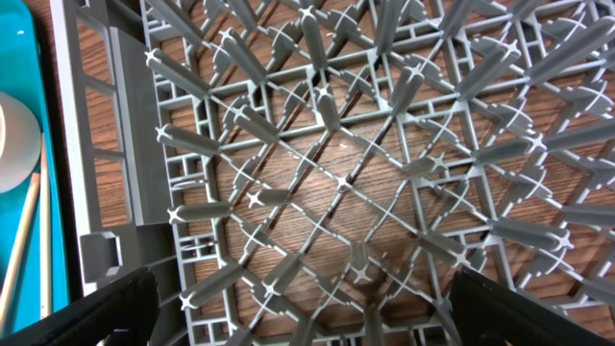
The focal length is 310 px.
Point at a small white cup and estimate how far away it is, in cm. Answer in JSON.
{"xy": [20, 130], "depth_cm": 28.5}
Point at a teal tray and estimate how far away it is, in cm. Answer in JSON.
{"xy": [20, 67], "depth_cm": 32.6}
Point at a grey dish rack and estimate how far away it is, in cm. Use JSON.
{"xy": [534, 51], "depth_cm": 23.9}
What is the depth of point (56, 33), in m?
0.203
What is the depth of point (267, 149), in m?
0.269
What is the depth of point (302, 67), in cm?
26.3
